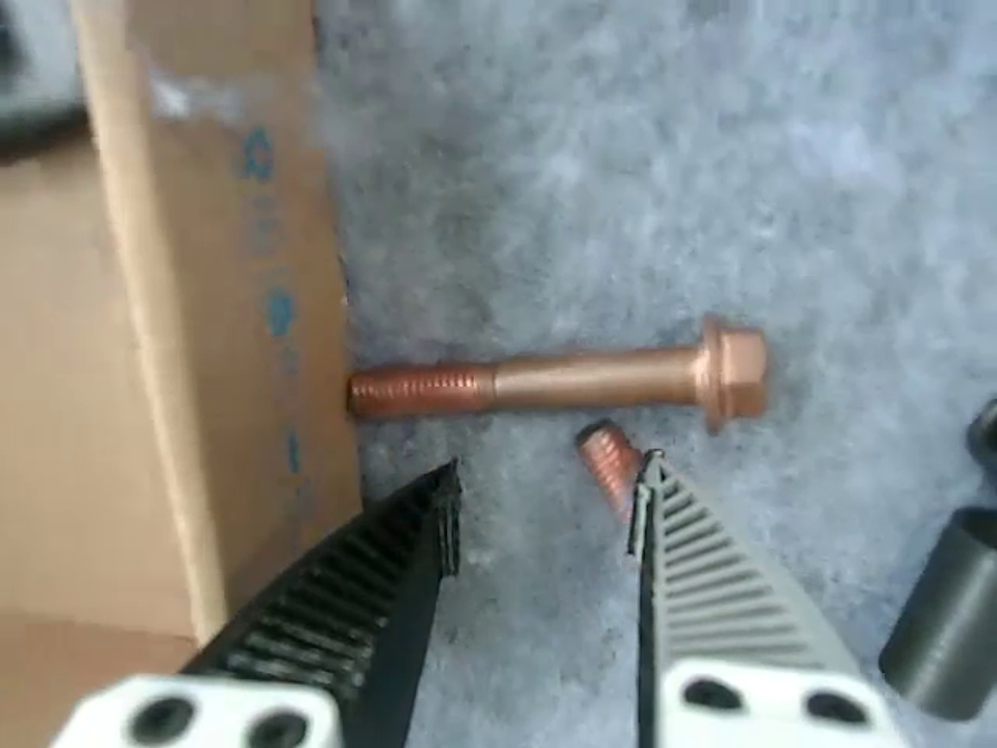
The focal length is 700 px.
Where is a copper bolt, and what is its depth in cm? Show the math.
Position in the image: (560, 381)
Opposite edges: (413, 365), (767, 373)
Apparent size = √((767 − 413)² + (373 − 365)²) = 354 px
True size ≈ 6.2 cm
Distance from the camera = focal length × true size ÷ apparent size = 700 × 6.2 ÷ 354 = 12.3 cm
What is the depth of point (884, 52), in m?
0.10
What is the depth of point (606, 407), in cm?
13.1
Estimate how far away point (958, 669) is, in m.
0.12
